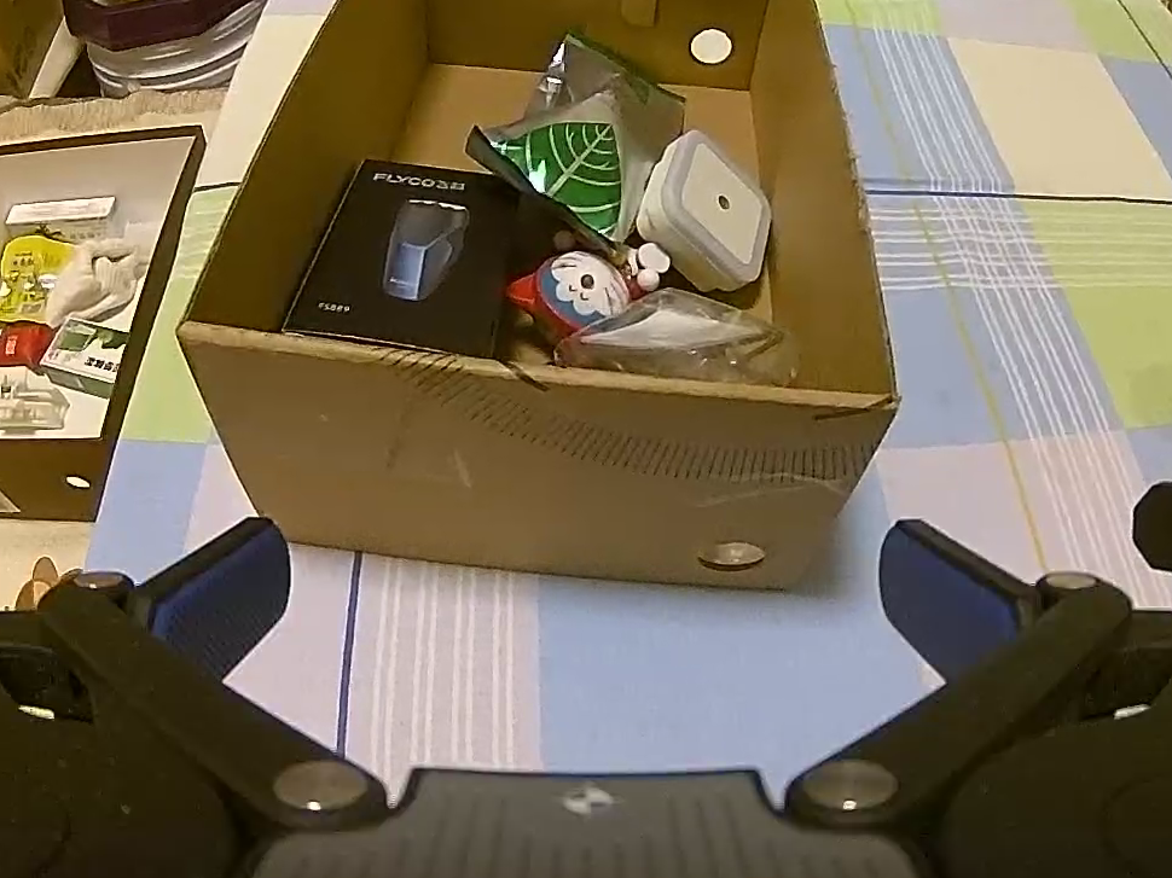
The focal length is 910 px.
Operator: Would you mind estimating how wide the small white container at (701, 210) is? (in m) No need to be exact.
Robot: 0.07 m
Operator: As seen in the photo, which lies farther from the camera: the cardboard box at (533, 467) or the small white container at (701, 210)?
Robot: The small white container
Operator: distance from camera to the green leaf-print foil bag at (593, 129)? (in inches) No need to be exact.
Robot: 16 in
